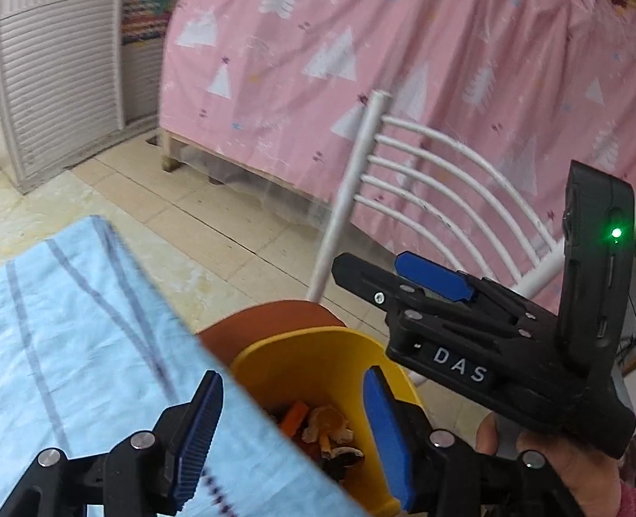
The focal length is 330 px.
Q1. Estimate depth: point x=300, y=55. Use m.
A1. Approx. 1.049 m.

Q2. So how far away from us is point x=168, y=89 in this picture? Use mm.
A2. Approx. 1271 mm.

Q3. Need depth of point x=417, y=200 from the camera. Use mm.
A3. Approx. 480 mm.

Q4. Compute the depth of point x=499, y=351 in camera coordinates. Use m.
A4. Approx. 0.108 m.

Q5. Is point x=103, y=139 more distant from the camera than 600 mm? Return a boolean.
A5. True

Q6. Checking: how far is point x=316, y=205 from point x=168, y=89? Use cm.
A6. Approx. 90.0 cm.

